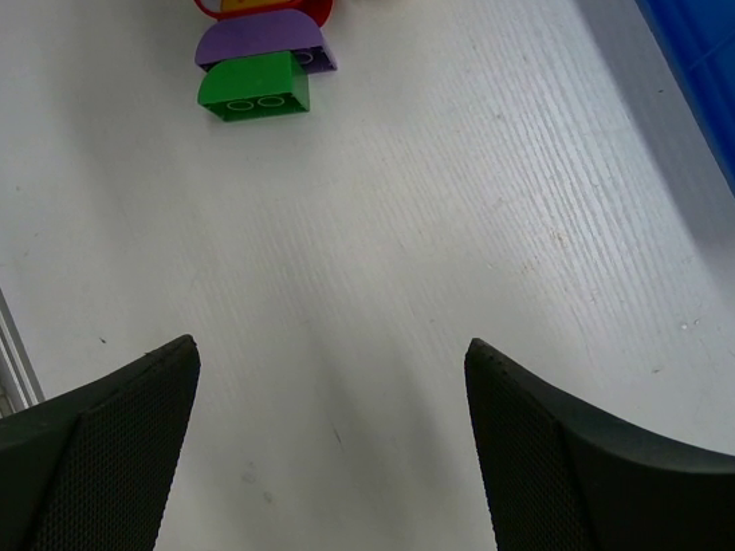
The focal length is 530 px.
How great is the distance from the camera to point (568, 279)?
257 millimetres

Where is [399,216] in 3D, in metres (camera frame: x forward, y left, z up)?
(0.269, -0.016, 0.030)

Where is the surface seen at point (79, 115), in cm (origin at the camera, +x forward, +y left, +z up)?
(29.6, 16.5, 9.1)

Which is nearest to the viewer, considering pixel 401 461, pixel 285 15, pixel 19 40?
pixel 285 15

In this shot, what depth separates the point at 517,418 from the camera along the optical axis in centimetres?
10.3

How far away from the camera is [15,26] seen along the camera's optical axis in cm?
30.3

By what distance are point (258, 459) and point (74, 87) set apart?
0.771 ft

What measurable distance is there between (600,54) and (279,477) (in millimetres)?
268

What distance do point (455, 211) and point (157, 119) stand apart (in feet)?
0.560

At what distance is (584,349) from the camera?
0.839ft

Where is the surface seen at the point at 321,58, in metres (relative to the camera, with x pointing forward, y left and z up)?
(0.265, 0.023, 0.109)

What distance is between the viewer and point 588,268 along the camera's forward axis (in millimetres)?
256

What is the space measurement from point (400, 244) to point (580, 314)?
9.4 cm

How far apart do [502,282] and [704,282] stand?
9.2cm

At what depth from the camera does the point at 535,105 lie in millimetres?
259

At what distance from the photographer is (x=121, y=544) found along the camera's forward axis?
0.324ft

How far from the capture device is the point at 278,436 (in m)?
0.279

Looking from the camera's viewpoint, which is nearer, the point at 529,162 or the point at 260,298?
the point at 529,162

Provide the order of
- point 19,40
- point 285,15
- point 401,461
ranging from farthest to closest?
point 19,40, point 401,461, point 285,15

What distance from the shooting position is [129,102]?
0.292m

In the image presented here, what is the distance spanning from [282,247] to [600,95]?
0.568ft

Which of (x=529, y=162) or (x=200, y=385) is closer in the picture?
(x=529, y=162)
